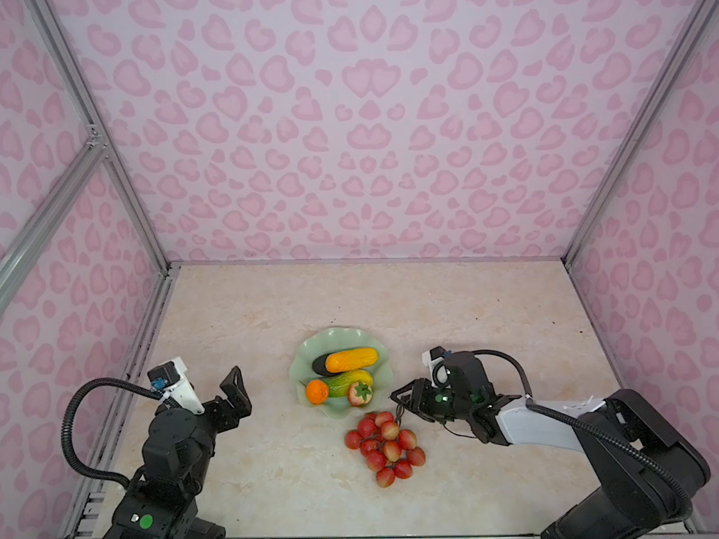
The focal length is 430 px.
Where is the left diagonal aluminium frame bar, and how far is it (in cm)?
(93, 151), 90.4 cm
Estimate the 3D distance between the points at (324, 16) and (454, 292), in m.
0.713
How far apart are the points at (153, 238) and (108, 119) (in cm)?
33.6
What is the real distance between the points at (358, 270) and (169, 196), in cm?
53.4
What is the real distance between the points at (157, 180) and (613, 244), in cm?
116.6
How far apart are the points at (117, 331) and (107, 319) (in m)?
0.056
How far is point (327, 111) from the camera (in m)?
0.939
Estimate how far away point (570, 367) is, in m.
1.007
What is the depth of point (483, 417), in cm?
70.4
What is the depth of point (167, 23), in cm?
81.1
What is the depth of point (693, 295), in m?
0.852
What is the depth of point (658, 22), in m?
0.810
